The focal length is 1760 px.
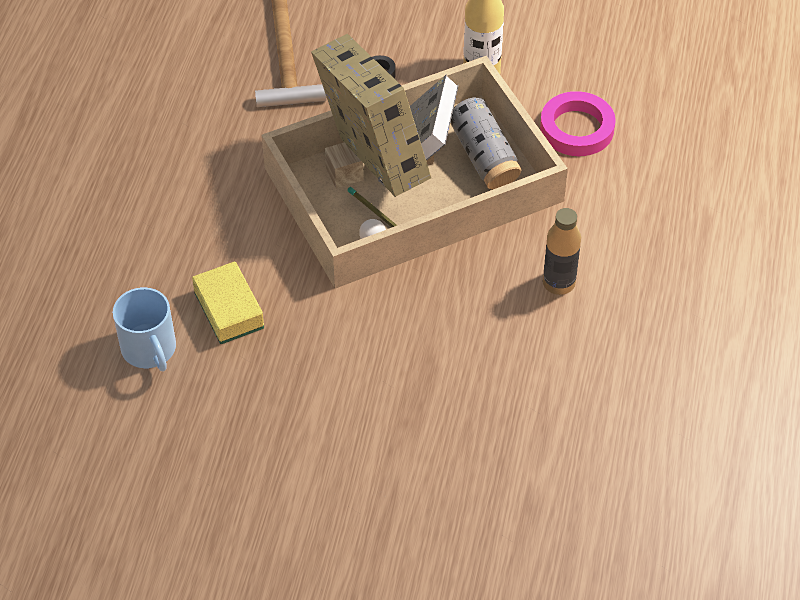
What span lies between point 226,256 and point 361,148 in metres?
0.255

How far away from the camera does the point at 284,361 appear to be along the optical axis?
2.472 metres

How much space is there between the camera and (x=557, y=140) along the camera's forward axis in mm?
2693

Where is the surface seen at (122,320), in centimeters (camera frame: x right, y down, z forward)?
(-39.0, 2.9, 246.7)

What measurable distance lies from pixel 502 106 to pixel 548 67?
0.154m

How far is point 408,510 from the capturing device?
91.55 inches

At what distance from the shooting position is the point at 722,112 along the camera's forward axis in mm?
2759

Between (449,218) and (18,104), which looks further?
(18,104)

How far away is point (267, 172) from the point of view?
8.810 ft

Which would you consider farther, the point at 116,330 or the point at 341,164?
the point at 341,164

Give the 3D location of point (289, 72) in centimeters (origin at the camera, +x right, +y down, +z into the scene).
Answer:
(-17.5, -36.0, 278.0)

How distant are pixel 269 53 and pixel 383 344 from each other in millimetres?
610

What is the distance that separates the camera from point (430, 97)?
261.3cm

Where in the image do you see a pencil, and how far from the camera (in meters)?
(371,207), 2.628 meters

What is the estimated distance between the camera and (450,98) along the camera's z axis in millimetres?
2595

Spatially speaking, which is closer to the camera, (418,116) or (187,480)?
(187,480)

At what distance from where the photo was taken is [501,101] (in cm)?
270.8

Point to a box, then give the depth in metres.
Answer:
(372, 114), 2.436 metres

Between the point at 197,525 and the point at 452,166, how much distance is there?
71.6 cm
